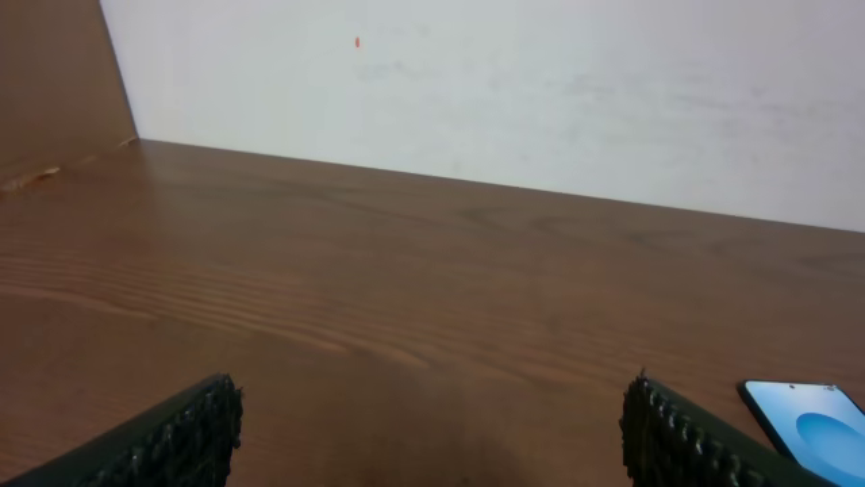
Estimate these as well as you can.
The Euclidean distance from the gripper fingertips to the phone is 33.6 cm.
